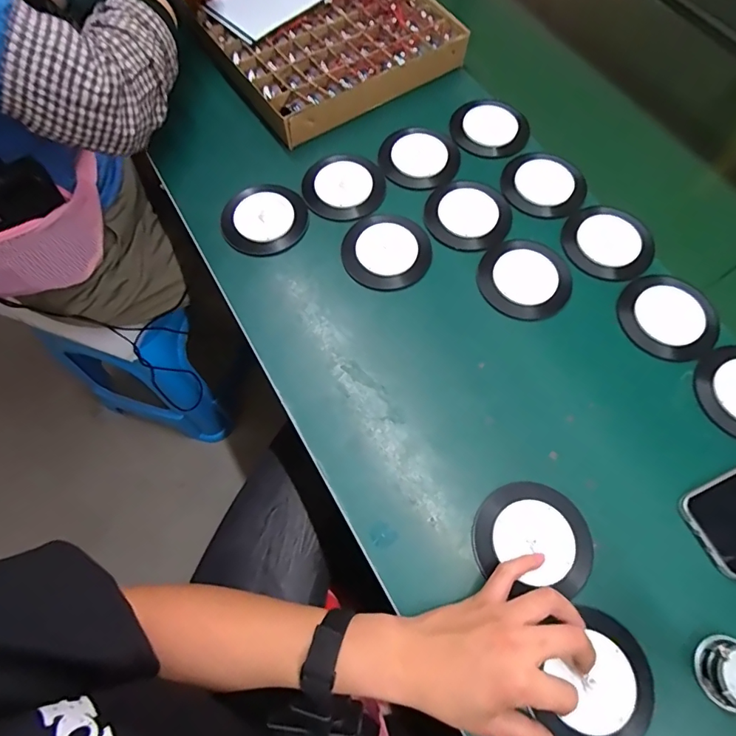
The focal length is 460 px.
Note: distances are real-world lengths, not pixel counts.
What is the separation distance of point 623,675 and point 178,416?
0.963 m

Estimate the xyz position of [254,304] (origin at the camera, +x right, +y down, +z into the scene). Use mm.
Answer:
(-122, -68, 493)

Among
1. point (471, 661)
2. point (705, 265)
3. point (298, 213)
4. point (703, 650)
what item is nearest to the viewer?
point (471, 661)

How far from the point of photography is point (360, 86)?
58.7cm

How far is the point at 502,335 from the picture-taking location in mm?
489

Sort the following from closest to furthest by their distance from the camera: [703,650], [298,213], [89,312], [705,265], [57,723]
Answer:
[57,723]
[703,650]
[298,213]
[705,265]
[89,312]

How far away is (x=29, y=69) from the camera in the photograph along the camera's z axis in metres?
0.429

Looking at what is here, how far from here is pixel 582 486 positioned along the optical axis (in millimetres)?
420

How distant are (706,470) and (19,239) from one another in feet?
2.651

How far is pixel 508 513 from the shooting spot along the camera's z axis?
41.1 centimetres

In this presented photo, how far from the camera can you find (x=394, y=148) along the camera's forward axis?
22.77 inches

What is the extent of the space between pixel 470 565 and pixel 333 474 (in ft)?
0.472

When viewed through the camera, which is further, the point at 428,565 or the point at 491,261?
the point at 491,261

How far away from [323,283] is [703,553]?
438 millimetres

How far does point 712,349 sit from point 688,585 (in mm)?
234

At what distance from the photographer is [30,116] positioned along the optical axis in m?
0.465

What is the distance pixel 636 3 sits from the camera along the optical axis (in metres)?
0.769

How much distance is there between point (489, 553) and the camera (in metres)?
0.395

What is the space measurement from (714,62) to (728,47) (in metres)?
0.025

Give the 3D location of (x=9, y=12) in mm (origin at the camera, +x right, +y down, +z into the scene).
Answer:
(-326, -323, 417)

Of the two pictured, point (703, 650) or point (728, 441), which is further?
point (728, 441)

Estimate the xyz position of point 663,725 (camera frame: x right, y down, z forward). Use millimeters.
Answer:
(244, 295, 379)

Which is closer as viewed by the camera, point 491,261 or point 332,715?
point 332,715
